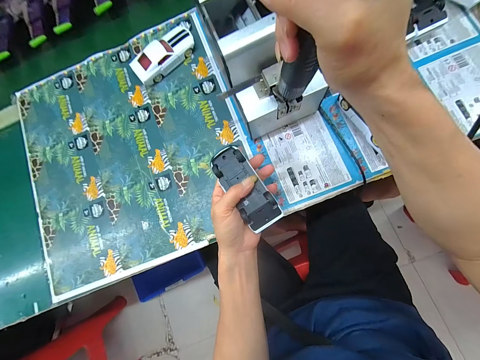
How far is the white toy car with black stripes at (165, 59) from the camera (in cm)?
39.2
